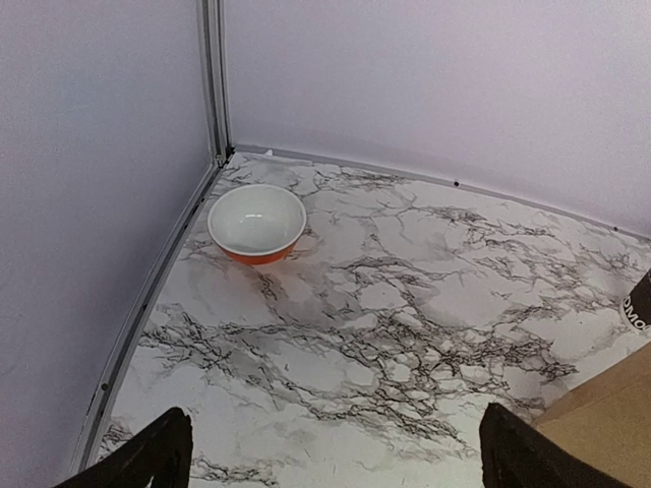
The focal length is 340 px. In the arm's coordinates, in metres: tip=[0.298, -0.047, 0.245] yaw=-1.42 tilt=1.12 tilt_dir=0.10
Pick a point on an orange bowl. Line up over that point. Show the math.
Orange bowl: at (256, 221)
Where the gripper would land: (307, 468)
Offset right in the picture ~ -0.075 m
Offset up in the picture ~ 0.289 m
Picture right, in the arm's axes = (cos(yaw), sin(yaw)) = (cos(-1.42), sin(-1.42)) = (0.150, -0.989)
Picture up, in the arm's axes = (-sin(yaw), cos(yaw)) = (0.989, 0.150)
Move = offset right * picture right + offset up * picture up = -0.075 * (0.150, -0.989) + 0.289 * (0.989, 0.150) = (0.275, 0.118) m
New position = tip + move = (0.298, -0.047) + (0.275, 0.118) = (0.573, 0.071) m
Distance to move = sqrt(0.275**2 + 0.118**2) = 0.299 m
Lined up already (within 0.02 m)? 0.299 >= 0.02, so no
